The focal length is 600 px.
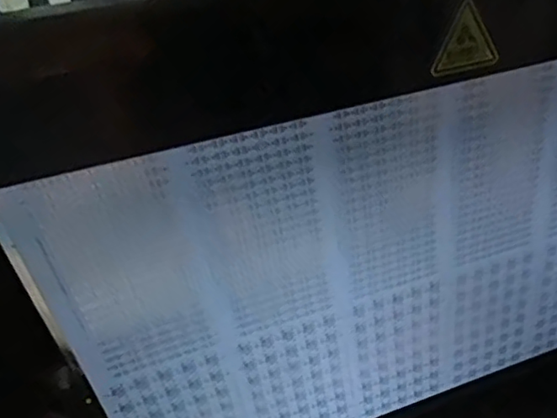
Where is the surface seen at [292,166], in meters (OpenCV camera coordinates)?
(0.011, -0.028, 0.431)

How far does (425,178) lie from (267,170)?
12.7cm

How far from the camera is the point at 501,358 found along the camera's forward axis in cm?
61.2

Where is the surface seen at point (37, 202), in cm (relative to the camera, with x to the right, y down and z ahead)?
(-14.2, -0.2, 39.5)

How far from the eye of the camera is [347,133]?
16.92 inches

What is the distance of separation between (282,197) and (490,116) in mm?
170

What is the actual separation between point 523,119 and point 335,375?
11.01 inches

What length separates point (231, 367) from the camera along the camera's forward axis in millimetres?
508

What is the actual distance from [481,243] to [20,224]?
13.99 inches

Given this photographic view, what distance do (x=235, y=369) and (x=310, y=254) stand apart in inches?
4.86

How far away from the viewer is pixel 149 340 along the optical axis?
0.472 metres

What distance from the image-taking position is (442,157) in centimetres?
46.2

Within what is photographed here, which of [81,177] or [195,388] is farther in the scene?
[195,388]

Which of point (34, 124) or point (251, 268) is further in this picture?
point (34, 124)

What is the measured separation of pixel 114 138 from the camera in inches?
28.44

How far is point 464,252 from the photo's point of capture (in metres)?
0.519

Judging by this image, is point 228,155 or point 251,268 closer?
point 228,155

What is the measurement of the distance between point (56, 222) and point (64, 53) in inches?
13.42

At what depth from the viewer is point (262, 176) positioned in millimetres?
428

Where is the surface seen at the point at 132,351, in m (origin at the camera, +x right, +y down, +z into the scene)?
(-0.109, 0.110, 0.473)

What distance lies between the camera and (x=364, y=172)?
0.449 meters

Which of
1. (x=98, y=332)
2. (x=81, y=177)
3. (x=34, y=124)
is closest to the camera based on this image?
(x=81, y=177)

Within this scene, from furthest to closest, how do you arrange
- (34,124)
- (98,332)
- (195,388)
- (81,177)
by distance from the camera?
(34,124)
(195,388)
(98,332)
(81,177)
